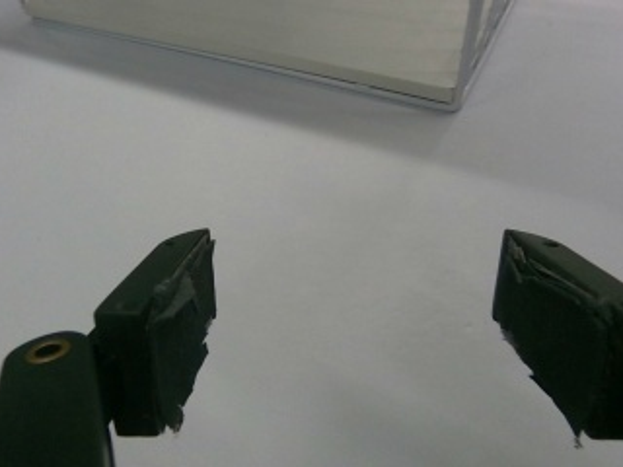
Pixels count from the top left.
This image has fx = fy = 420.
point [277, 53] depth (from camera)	28.0 cm.
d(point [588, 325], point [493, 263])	11.8 cm.
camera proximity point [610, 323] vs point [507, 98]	Point [610, 323].
